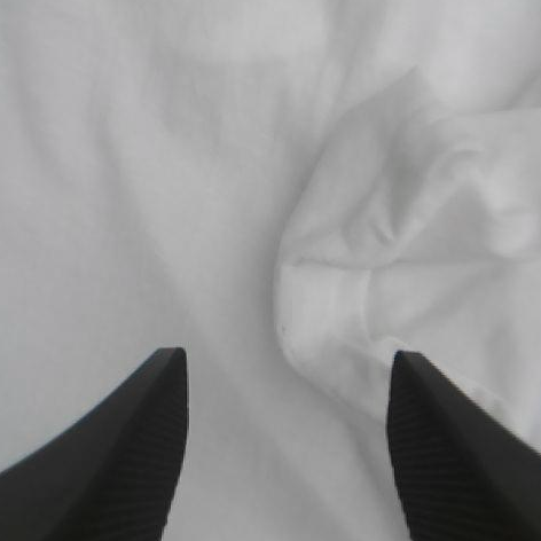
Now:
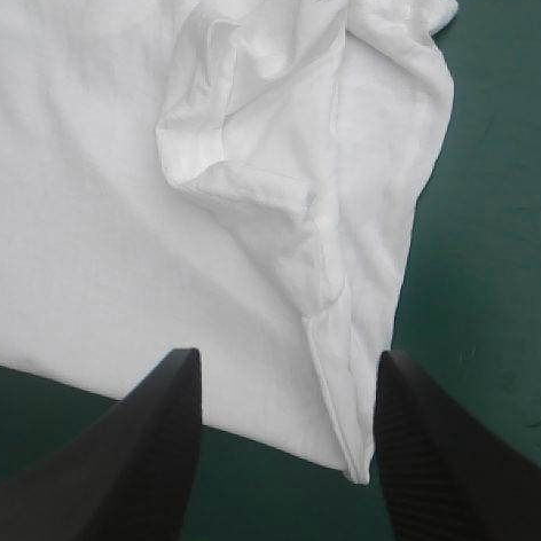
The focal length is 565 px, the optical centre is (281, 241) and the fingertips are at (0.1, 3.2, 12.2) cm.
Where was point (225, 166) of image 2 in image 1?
[366, 346]
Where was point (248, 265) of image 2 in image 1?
[361, 471]
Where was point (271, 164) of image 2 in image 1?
[442, 355]
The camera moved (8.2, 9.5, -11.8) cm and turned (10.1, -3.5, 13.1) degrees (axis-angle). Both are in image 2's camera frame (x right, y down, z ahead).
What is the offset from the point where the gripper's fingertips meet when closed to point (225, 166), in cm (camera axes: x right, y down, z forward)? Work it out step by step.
Same point in image 1: (366, 346)
Lens distortion: small
With the camera's turn undone = (366, 346) rotated by (-10.1, 3.5, -13.1) degrees = (441, 427)
Parallax in y = 427 − 166 = 261 px
Pixels from centre = 427 − 241 = 186 px
Depth = (focal length × move down − pixels from centre × move ahead) ÷ parallax = (565 × 9.5 − 186 × (-11.8)) ÷ 261 = (5367.5 − (-2194.8)) ÷ 261 = 7562.3 ÷ 261 = 29.0 cm
Right of the camera = (x − centre x) × depth ÷ focal length = (225 − 281) × 29.0 ÷ 565 = -2.9 cm
Down from the camera = (y − centre y) × depth ÷ focal length = (166 − 241) × 29.0 ÷ 565 = -3.8 cm
Offset = (right, down, depth) − fingertips = (-2.9, -3.8, 29.0) − (0.1, 3.2, 12.2) = (-3.0, -7.0, 16.8) cm
Between the fingers? no
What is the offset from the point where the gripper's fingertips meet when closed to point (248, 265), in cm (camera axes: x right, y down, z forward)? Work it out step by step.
Same point in image 1: (361, 471)
Lens distortion: small
With the camera's turn undone = (361, 471) rotated by (-10.1, 3.5, -13.1) degrees = (473, 569)
Parallax in y = 569 − 265 = 304 px
Pixels from centre = 569 − 241 = 328 px
Depth = (focal length × move down − pixels from centre × move ahead) ÷ parallax = (565 × 9.5 − 328 × (-11.8)) ÷ 304 = (5367.5 − (-3870.4)) ÷ 304 = 9237.9 ÷ 304 = 30.4 cm
Right of the camera = (x − centre x) × depth ÷ focal length = (248 − 281) × 30.4 ÷ 565 = -1.8 cm
Down from the camera = (y − centre y) × depth ÷ focal length = (265 − 241) × 30.4 ÷ 565 = 1.3 cm
Offset = (right, down, depth) − fingertips = (-1.8, 1.3, 30.4) − (0.1, 3.2, 12.2) = (-1.9, -1.9, 18.2) cm
Between the fingers? no
